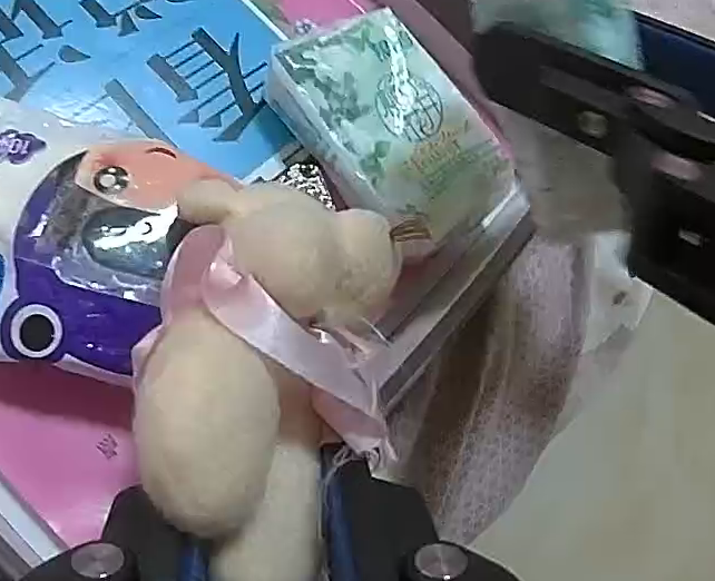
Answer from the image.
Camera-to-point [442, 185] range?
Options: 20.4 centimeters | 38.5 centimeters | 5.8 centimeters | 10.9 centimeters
20.4 centimeters
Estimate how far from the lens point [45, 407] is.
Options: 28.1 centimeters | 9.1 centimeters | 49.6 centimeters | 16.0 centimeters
16.0 centimeters
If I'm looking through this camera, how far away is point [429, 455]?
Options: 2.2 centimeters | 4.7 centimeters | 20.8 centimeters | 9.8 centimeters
20.8 centimeters
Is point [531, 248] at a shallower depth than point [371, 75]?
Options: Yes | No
No
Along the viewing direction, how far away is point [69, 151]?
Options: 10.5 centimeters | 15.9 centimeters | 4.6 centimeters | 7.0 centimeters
15.9 centimeters
